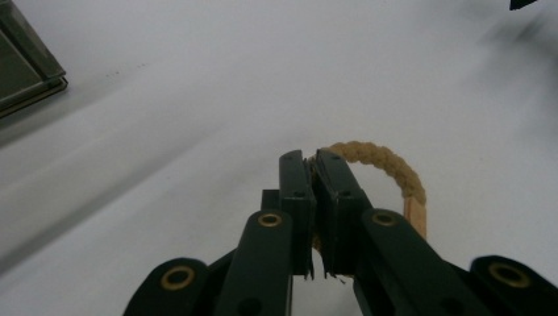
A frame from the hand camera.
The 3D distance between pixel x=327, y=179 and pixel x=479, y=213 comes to 14.7 cm.
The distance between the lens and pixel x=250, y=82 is 20.8 cm.
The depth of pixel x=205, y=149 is 17.7 cm.
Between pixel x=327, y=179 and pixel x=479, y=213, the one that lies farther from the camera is pixel x=479, y=213.
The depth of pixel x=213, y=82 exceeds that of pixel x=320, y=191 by 11.8 cm.
